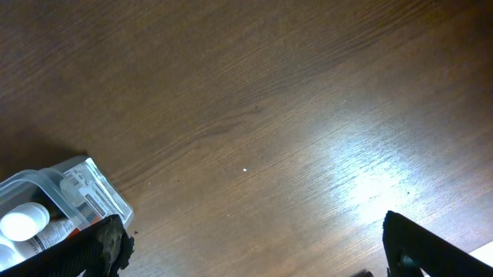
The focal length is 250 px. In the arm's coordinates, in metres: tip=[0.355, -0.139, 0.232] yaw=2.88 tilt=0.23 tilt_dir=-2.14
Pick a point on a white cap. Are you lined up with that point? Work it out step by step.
White cap: pixel (26, 219)
Spot straight below the gripper: (232, 125)
Offset right in the image ≈ -0.186 m
Offset up in the image ≈ -0.065 m
Image right, in the arm's axes = (cos(yaw), sin(yaw)) = (cos(2.88), sin(2.88)) = (-0.966, 0.259)
Image up, in the arm's axes = (-sin(yaw), cos(yaw)) = (-0.259, -0.966)
Move = offset right * image right + offset up * image up = -0.186 * (-0.966, 0.259) + (-0.065) * (-0.259, -0.966) = (0.197, 0.015) m
New position = tip + move = (0.355, -0.139) + (0.197, 0.015) = (0.552, -0.124) m
Length of the move = sqrt(0.197^2 + 0.015^2) = 0.198 m
Lined up (within 0.02 m)? 0.198 >= 0.02, so no
